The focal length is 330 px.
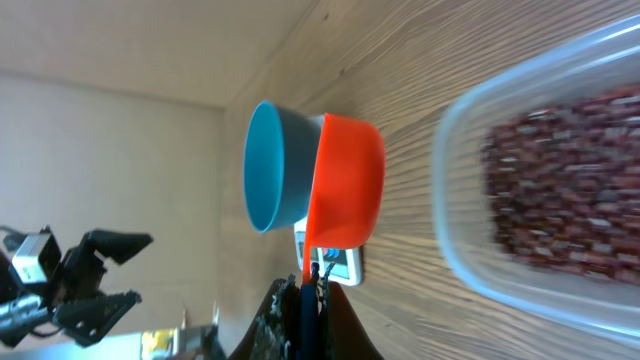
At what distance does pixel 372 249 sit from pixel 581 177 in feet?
0.773

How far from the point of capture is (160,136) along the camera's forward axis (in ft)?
3.463

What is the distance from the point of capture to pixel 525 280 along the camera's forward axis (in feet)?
0.603

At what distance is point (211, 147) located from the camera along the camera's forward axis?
1.142m

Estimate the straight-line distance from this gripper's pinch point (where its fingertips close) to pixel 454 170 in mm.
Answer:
138

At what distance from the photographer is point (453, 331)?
0.267 m

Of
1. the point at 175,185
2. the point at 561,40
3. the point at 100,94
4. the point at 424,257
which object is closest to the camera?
the point at 561,40

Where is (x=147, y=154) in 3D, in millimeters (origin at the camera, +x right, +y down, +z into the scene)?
(-547, -77, 1040)

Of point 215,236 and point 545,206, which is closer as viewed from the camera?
point 545,206

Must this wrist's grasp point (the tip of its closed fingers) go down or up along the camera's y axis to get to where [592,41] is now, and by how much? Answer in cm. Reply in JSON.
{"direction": "up", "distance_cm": 9.0}

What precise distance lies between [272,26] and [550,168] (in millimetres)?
582

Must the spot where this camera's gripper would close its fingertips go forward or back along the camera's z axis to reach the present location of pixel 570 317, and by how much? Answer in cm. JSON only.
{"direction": "forward", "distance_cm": 3.7}

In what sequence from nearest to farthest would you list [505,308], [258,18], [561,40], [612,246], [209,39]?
[612,246]
[561,40]
[505,308]
[258,18]
[209,39]

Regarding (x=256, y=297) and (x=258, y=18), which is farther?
(x=256, y=297)

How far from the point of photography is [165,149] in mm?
1065

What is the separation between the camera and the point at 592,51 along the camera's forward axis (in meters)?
0.131

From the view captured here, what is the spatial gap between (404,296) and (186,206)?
956 mm

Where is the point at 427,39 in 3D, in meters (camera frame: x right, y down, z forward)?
(0.105, -0.133, 0.308)

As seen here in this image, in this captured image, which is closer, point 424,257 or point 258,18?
point 424,257

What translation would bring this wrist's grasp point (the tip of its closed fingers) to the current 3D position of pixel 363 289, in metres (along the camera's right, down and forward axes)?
(0.054, 0.096, 0.286)

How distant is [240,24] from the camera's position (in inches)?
24.55

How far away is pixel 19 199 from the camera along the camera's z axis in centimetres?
88.6

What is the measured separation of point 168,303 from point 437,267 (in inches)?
41.74

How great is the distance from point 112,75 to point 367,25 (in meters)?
0.778

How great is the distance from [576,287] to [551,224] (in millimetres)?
33

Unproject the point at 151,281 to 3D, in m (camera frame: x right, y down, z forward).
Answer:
(-0.545, 0.339, 1.061)

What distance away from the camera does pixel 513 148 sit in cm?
18.8
